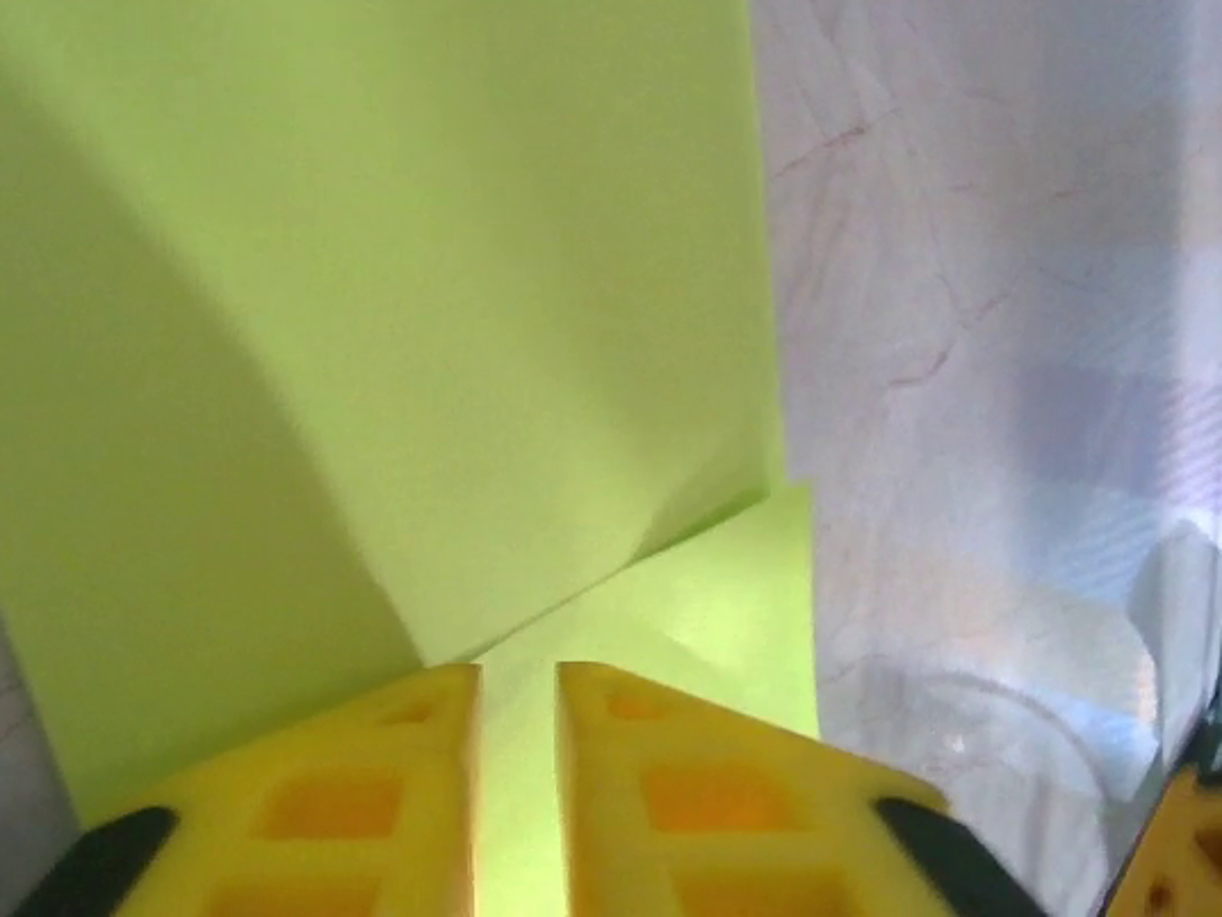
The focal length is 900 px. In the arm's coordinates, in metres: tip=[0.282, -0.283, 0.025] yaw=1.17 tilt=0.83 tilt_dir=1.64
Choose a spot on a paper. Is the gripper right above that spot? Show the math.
Paper: pixel (304, 169)
Where the gripper would land: (478, 691)
Gap right in the picture: about -0.020 m
Gap up in the picture: about 0.055 m
Picture right, in the arm's axes = (cos(yaw), sin(yaw)) = (cos(1.17), sin(1.17)) = (0.390, 0.921)
Picture up, in the arm's axes = (-sin(yaw), cos(yaw)) = (-0.921, 0.390)
Move = gap right * picture right + gap up * picture up = -0.020 * (0.390, 0.921) + 0.055 * (-0.921, 0.390) = (-0.058, 0.003) m
Target = tip + move = (0.282, -0.283) + (-0.058, 0.003) = (0.224, -0.280) m
Distance to move = sqrt((-0.058)^2 + 0.003^2) = 0.058 m
Lined up (within 0.02 m)? 0.058 >= 0.02, so no
